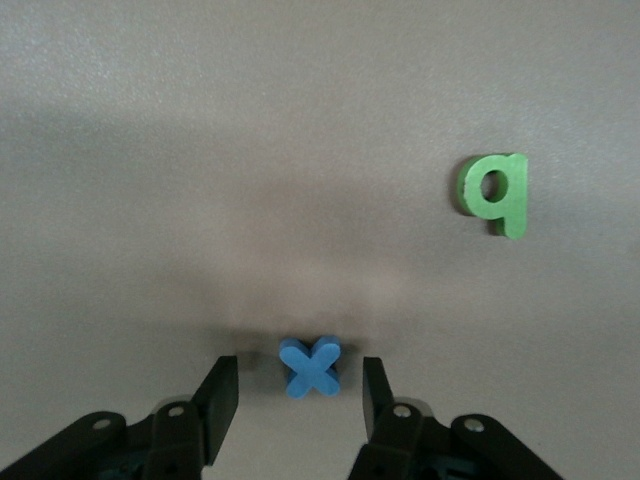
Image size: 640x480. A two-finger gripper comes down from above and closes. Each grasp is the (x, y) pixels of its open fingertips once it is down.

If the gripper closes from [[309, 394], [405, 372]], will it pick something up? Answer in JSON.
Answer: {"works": false, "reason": "slips"}

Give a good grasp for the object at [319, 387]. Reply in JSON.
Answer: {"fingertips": [[301, 316], [313, 407]]}

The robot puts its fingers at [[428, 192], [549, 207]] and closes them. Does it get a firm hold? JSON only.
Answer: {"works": true}

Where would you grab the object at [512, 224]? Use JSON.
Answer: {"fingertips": [[429, 200], [547, 193]]}

